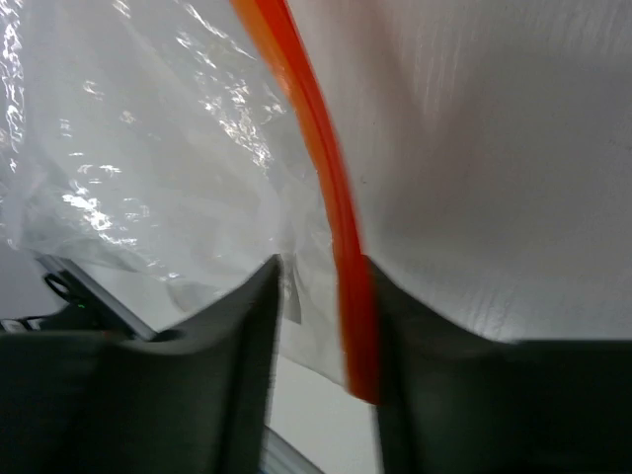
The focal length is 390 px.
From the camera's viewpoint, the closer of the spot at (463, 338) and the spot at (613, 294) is the spot at (463, 338).
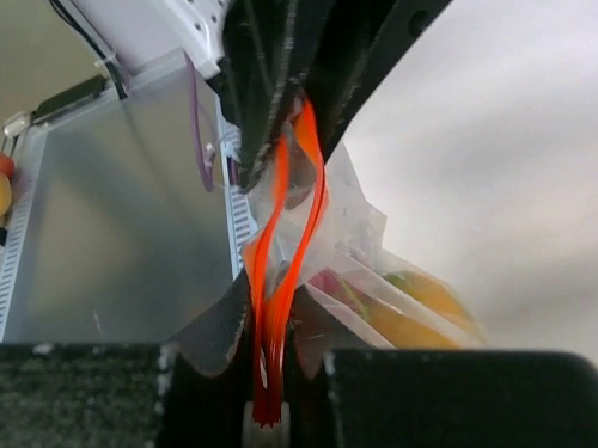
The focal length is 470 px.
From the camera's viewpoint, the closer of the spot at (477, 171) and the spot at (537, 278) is the spot at (537, 278).
